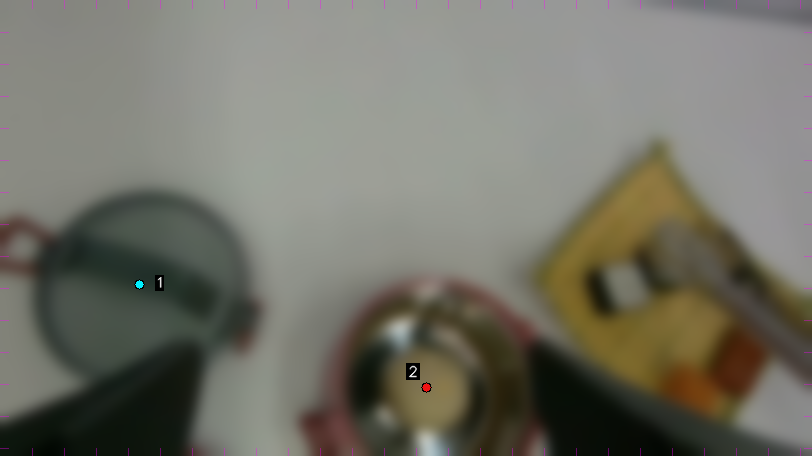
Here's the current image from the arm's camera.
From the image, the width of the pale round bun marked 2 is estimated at 6.0 cm.
